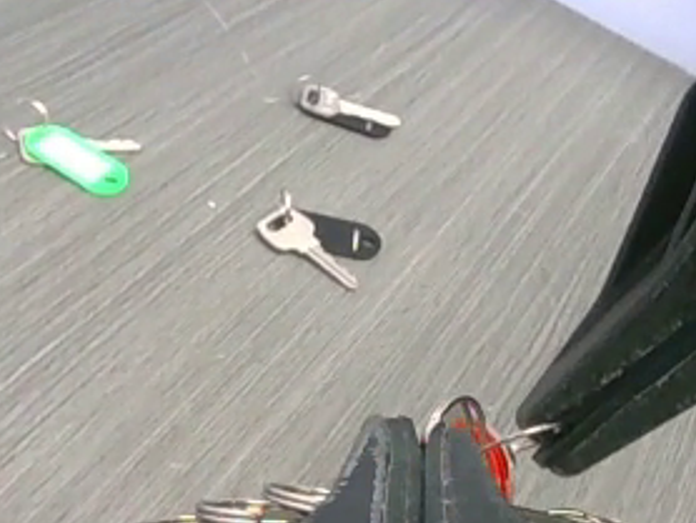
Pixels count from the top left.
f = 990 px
Operator: What's the range from the camera to the spot at (199, 394) in inches? Answer in a sentence.
Robot: It's 14.6 inches away.
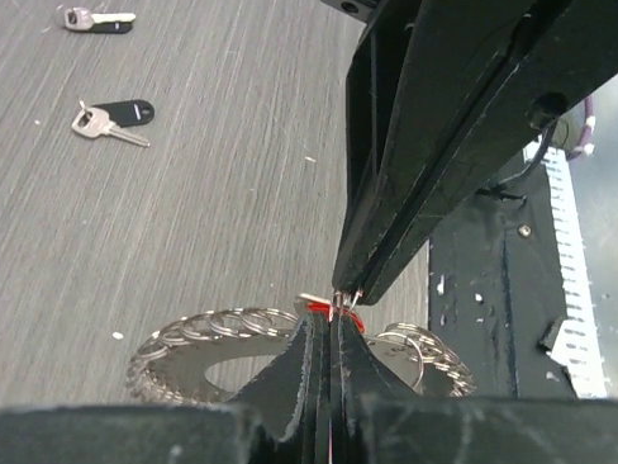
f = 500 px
Operator: What's the range from the camera to the spot at (432, 256) in inches? Answer in a sentence.
Robot: It's 14.0 inches away.
